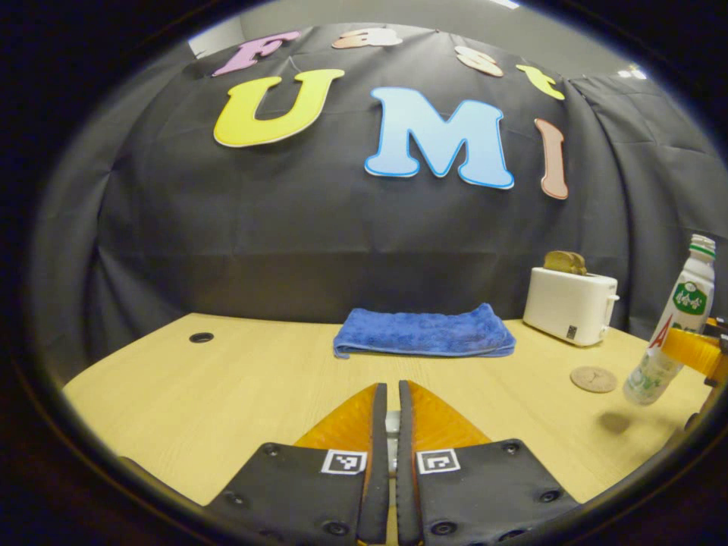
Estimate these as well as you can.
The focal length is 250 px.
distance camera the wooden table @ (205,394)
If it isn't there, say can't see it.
Maybe 25.2 cm.
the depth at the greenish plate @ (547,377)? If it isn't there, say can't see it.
can't see it
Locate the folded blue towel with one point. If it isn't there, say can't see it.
(425,332)
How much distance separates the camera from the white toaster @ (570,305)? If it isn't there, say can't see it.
Around 37.1 cm.
